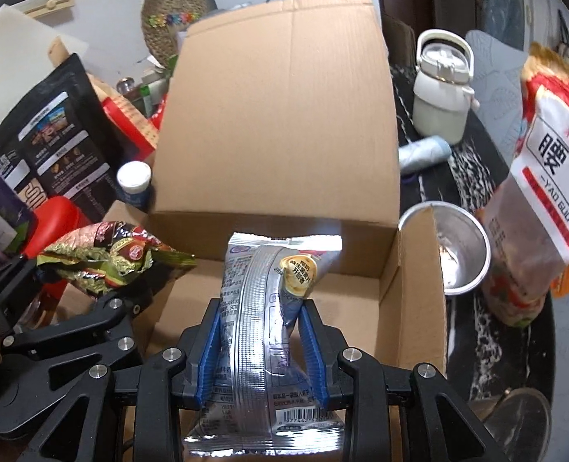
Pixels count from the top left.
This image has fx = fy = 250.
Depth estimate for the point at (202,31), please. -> about 22.6 cm
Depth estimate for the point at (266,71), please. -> about 20.1 cm
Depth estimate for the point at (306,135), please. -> about 19.2 cm
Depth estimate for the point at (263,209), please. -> about 20.1 cm
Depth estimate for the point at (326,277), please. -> about 25.1 cm
